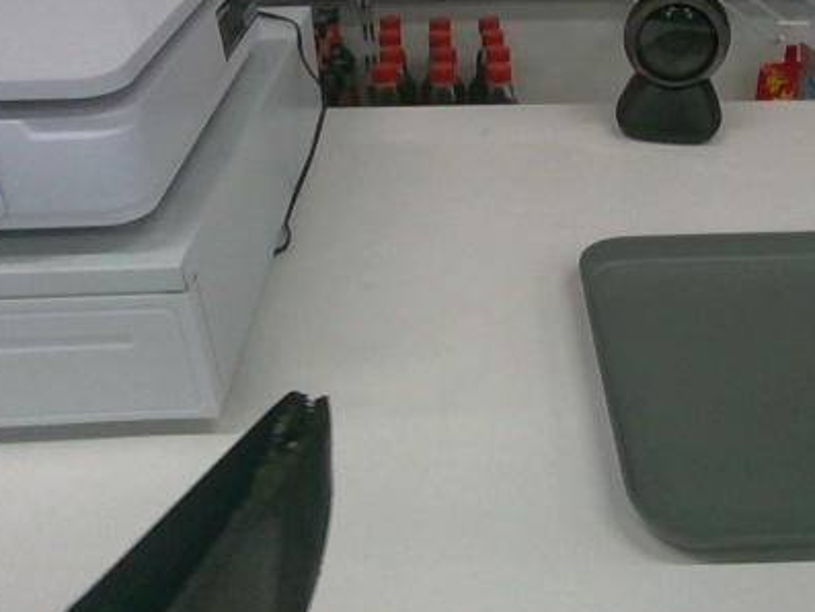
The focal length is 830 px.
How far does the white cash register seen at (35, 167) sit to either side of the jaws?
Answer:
21.2 cm to the left
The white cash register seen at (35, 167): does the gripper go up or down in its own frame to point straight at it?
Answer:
down
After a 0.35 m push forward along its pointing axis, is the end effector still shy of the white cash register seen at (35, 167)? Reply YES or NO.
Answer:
NO
